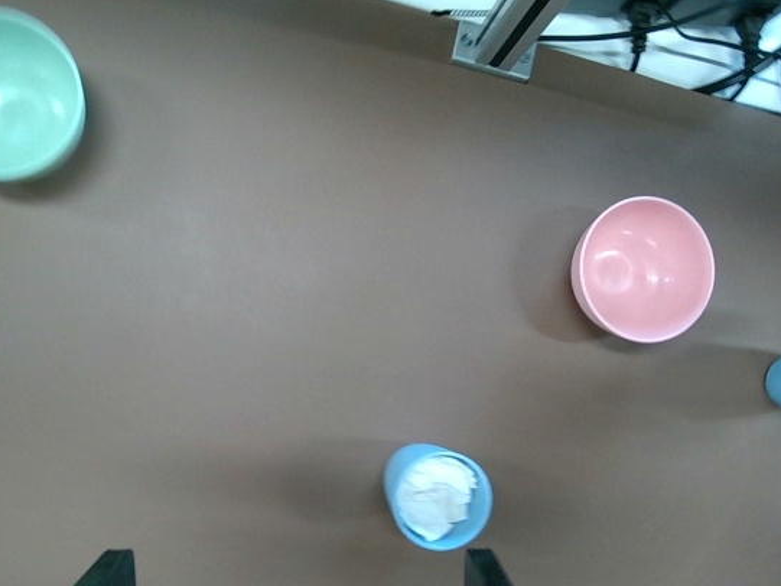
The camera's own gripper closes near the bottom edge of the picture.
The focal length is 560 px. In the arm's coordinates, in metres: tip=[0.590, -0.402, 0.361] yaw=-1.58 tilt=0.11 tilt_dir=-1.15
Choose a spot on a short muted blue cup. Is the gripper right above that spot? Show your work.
Short muted blue cup: at (410, 455)
Where the gripper would land: (286, 400)
Error right in the picture ≈ 0.106 m
Error up in the picture ≈ -0.044 m
Picture right, in the arm's axes = (cos(yaw), sin(yaw)) = (cos(-1.58), sin(-1.58)) = (-0.009, -1.000)
Picture up, in the arm's axes = (-sin(yaw), cos(yaw)) = (1.000, -0.009)
Move = error right · picture right + error up · picture up = 0.106 · (-0.009, -1.000) + (-0.044) · (1.000, -0.009) = (-0.045, -0.106) m
Goal = tip + move = (0.590, -0.402) + (-0.045, -0.106) = (0.545, -0.508) m
Length of the move = √((-0.045)² + (-0.106)²) = 0.115 m
Lined up (within 0.02 m)? 0.115 ≥ 0.02, so no
